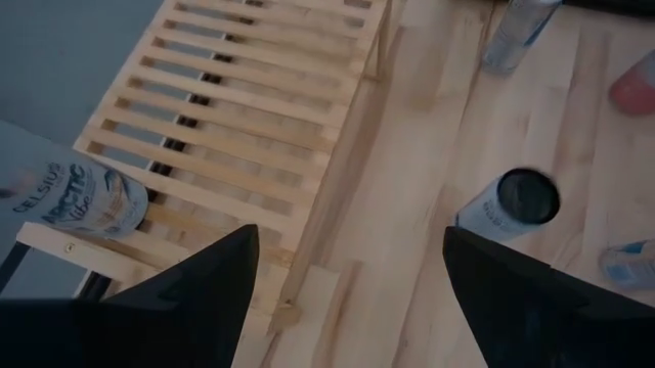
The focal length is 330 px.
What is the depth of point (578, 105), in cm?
49.2
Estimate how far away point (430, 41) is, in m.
0.548
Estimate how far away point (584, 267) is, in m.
0.417
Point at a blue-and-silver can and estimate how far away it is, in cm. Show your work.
Pixel: (533, 15)
Edges: (501, 20), (532, 42)
Span in the image = sqrt((532 - 501)^2 + (42 - 20)^2) = 38 px
True span ≈ 5.2 cm
Distance from the camera = focal length * true span / span in the image = 330 * 5.2 / 38 = 45.2 cm
